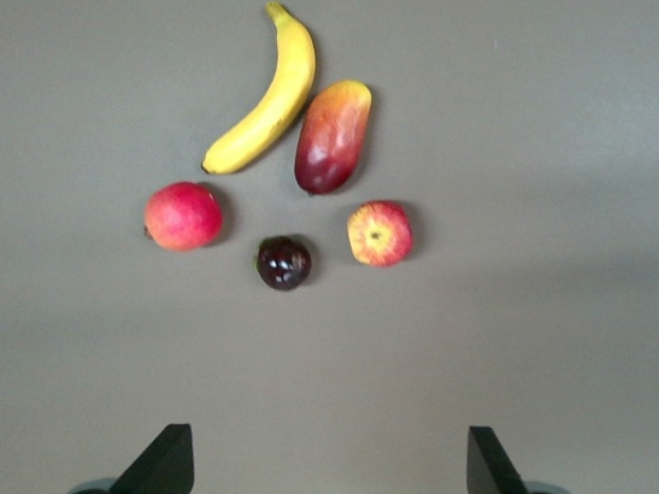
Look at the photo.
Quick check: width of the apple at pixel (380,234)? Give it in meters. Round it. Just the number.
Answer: 0.07
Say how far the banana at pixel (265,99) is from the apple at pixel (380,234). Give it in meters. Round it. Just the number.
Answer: 0.18
